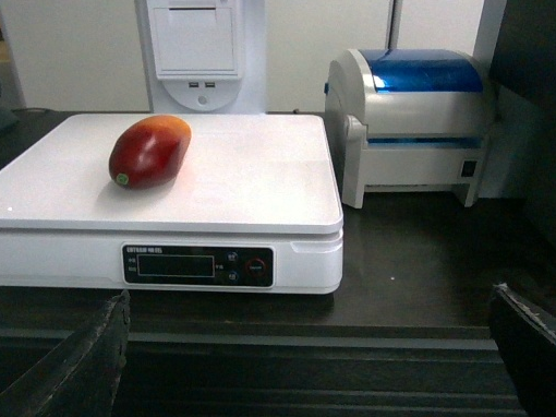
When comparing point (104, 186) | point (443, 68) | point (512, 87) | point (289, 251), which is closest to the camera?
point (289, 251)

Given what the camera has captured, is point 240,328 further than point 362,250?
No

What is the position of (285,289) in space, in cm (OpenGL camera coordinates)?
(0.6, -7.3, -39.2)

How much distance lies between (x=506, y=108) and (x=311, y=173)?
0.807 feet

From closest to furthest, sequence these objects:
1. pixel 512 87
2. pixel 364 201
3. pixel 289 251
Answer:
pixel 289 251, pixel 512 87, pixel 364 201

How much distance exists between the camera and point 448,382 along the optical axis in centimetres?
42.3

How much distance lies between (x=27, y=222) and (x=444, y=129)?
0.442 m

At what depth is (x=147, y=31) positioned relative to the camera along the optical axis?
62.3cm

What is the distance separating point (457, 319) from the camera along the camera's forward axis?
40.1 cm

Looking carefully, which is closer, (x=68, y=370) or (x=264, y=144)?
(x=68, y=370)

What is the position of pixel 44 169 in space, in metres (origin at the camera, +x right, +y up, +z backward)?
(-0.246, 0.041, -0.454)

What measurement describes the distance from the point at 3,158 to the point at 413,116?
2.045 feet

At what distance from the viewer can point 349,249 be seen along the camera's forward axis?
1.607ft

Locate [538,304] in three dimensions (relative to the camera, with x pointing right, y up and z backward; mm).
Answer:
(246, -91, -424)

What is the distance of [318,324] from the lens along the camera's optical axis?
1.280ft

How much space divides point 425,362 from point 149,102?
0.540m

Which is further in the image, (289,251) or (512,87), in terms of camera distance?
(512,87)

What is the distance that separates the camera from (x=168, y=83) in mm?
644

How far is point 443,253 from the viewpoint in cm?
48.7

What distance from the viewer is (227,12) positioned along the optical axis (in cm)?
57.8

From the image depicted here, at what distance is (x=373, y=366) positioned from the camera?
1.362 feet

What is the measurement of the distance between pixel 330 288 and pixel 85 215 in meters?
0.226

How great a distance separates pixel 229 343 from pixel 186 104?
0.395 meters
